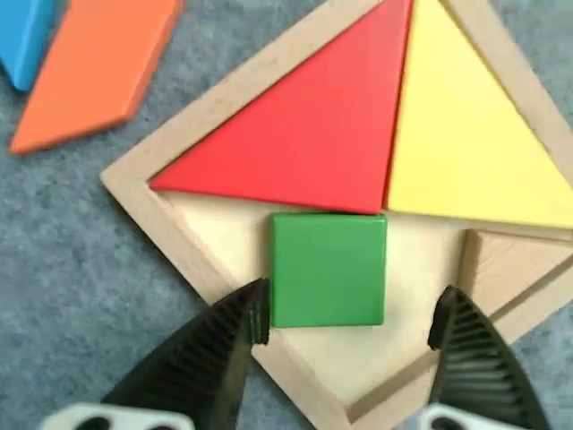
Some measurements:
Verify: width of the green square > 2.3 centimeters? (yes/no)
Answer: Yes
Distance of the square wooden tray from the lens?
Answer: 12.3 centimeters
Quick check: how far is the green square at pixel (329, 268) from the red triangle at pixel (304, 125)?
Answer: 4.6 centimeters
